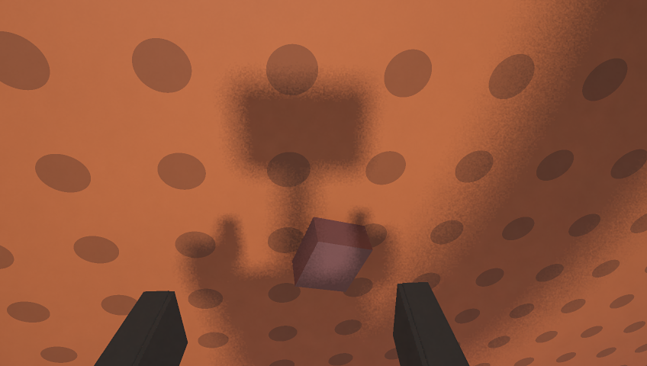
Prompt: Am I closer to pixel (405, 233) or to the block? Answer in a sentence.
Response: Of pixel (405, 233) and the block, the one with less distance to the fingertips is the block.

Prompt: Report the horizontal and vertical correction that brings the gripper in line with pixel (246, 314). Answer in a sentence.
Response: To aim the arm at pixel (246, 314), jog it 1.8 inches to the left and 5.2 inches down.

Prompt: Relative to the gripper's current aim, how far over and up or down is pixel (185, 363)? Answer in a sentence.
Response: The lateral and vertical move bringing the gripper in line with pixel (185, 363) is 4.1 inches to the left and 7.6 inches down.

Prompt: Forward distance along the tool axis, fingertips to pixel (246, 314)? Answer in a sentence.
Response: Looking down the gripper's axis, the fingertips are behind pixel (246, 314) by 5.0 inches.

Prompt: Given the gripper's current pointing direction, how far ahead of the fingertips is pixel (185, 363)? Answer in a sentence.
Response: In the gripper's forward direction, the gap from the tips to pixel (185, 363) measures 5.3 inches.

